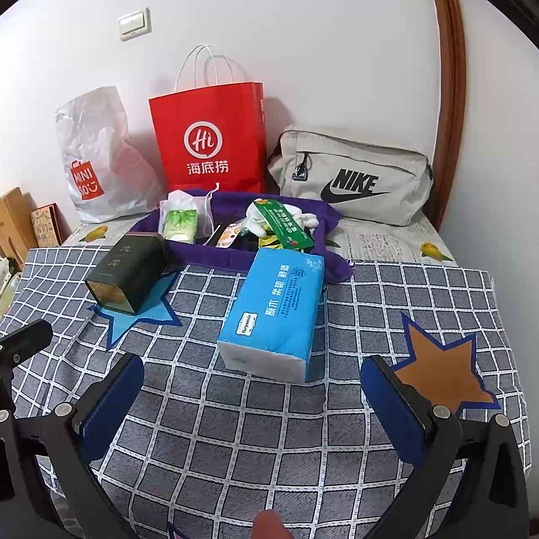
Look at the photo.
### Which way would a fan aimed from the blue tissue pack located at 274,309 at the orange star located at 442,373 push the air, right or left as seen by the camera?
right

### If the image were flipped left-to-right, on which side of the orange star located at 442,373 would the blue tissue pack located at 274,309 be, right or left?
right

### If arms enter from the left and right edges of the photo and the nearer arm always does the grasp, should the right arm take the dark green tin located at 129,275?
no

